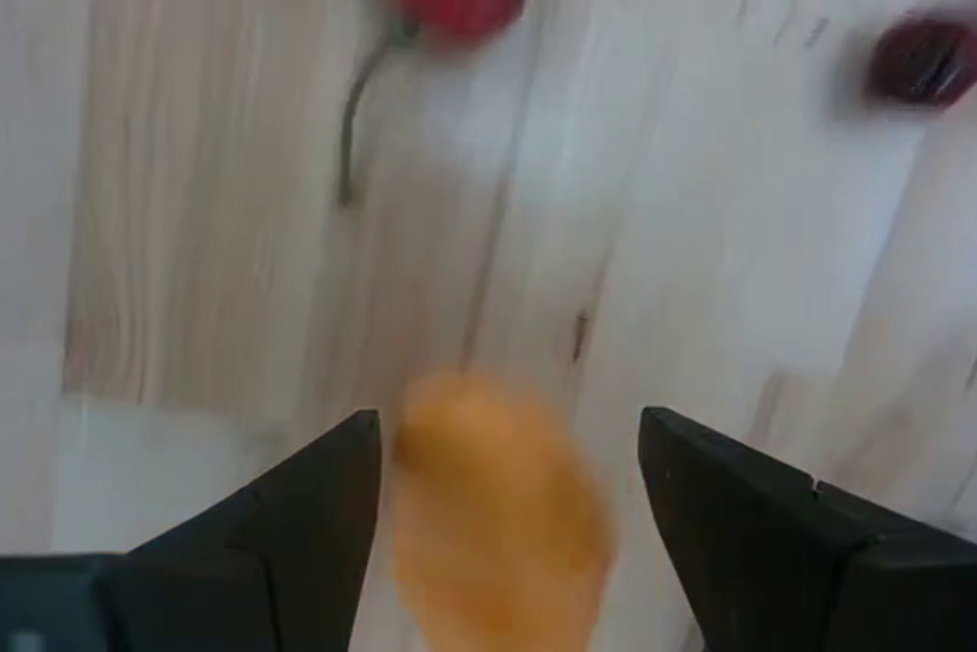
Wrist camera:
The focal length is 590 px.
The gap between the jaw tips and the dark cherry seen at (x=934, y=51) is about 0.113 meters.
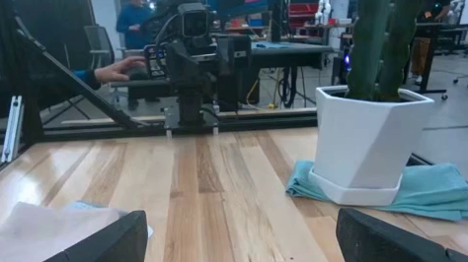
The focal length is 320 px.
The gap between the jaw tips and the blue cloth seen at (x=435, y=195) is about 0.401 meters.
